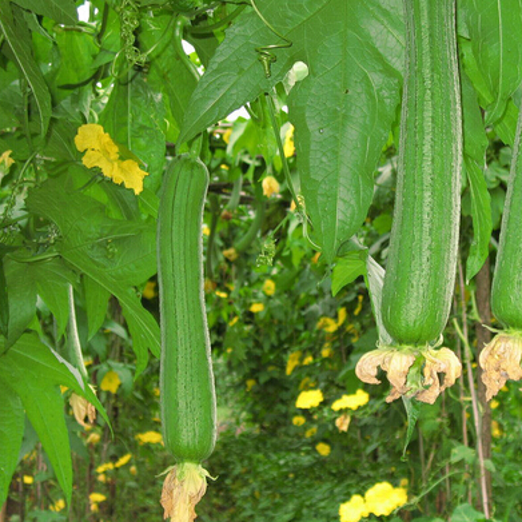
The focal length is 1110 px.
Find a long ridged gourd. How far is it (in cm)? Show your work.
Pixel: (183, 314)
Endpoints: (180, 156), (188, 461)
Size in pixels = √((188 − 180)² + (461 − 156)²) = 305 px
True size ≈ 24.5 cm
Depth = focal length × true size ÷ size in pixels = 1110 × 24.5 ÷ 305 = 89.2 cm
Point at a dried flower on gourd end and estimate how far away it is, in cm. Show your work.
Pixel: (402, 371)
Endpoints: (357, 367), (458, 374)
Size in pixels = √((458 − 357)² + (374 − 367)²) = 101 px
True size ≈ 7.1 cm
Depth = focal length × true size ÷ size in pixels = 1110 × 7.1 ÷ 101 = 78.0 cm
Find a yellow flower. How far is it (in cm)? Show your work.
Pixel: (107, 156)
Endpoints: (78, 131), (142, 188)
Size in pixels = √((142 − 78)² + (188 − 131)²) = 86 px
True size ≈ 9.1 cm
Depth = focal length × true size ÷ size in pixels = 1110 × 9.1 ÷ 86 = 117.5 cm
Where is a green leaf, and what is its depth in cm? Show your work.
Pixel: (475, 180)
Endpoints: (467, 82), (475, 274)
Size in pixels = √((475 − 467)² + (274 − 82)²) = 192 px
True size ≈ 15.4 cm
Depth = focal length × true size ÷ size in pixels = 1110 × 15.4 ÷ 192 = 89.0 cm
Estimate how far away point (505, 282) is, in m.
0.733
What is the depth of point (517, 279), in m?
0.729
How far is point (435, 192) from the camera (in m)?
0.743
